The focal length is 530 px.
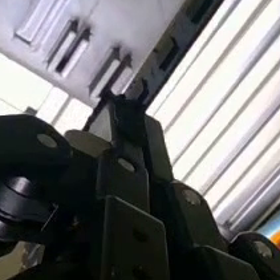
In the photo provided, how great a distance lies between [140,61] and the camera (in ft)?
1.271

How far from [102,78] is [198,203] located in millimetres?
264

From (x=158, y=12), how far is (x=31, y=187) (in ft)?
0.953

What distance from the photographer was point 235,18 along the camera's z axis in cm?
38.6

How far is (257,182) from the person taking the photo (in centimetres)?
44.9

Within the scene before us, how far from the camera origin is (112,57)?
1.249 ft

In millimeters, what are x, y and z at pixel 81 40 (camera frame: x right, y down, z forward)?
(-42, -70, 373)

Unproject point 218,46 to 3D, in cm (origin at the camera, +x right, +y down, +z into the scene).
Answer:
(5.7, -6.8, 39.5)

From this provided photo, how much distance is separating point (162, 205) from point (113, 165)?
0.015m

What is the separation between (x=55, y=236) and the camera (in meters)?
0.110

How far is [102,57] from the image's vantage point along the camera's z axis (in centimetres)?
38.4

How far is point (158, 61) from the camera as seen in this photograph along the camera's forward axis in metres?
0.166

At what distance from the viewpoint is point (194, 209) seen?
12.1 centimetres

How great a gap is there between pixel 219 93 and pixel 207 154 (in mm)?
54

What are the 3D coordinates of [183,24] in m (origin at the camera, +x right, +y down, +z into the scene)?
(0.013, -0.036, 0.165)

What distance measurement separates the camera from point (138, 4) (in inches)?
14.58
